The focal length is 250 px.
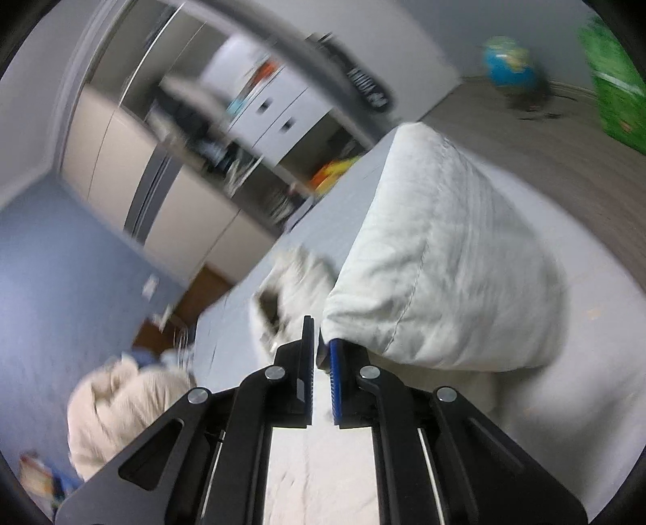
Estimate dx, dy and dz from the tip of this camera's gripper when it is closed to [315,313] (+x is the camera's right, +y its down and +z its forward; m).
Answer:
(-0.011, 0.050, 0.295)

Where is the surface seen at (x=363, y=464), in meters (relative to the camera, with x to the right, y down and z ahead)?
(0.051, 0.243, 0.224)

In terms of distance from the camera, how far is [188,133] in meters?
1.273

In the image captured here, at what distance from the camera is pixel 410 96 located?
4.949 feet

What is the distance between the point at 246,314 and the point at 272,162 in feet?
3.284

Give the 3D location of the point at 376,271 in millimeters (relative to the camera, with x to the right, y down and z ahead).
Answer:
(26, 4, 114)

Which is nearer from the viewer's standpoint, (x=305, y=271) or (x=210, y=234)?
(x=305, y=271)

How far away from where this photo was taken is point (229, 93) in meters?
1.459

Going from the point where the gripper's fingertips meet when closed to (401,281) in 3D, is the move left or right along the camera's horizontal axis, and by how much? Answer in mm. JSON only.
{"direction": "right", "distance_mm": 35}

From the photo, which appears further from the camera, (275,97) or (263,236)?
(263,236)

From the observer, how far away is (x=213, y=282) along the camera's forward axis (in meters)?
1.294

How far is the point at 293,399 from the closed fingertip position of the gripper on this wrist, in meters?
0.060

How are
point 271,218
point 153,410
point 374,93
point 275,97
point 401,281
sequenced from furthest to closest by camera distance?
point 271,218 > point 374,93 > point 275,97 > point 153,410 > point 401,281

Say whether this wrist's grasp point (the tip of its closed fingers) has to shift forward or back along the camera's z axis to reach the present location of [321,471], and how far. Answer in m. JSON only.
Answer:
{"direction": "forward", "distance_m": 0.127}

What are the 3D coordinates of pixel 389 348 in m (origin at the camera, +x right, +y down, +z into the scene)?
(0.032, 0.039, 0.107)

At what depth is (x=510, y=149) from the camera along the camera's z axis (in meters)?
0.793

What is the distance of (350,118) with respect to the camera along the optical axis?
1.224 meters

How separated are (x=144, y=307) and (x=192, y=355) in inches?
28.39

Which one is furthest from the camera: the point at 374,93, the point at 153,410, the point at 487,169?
the point at 374,93

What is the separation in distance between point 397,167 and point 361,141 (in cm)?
134.4

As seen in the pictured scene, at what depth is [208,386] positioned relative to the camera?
0.828 m

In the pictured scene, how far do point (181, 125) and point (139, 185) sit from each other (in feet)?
1.929

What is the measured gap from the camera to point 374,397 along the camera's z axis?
0.233ft

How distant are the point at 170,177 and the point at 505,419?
1.909 metres

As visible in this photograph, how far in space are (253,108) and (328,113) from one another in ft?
1.468

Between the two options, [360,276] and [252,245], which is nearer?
[360,276]

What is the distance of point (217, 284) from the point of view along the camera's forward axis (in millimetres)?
1310
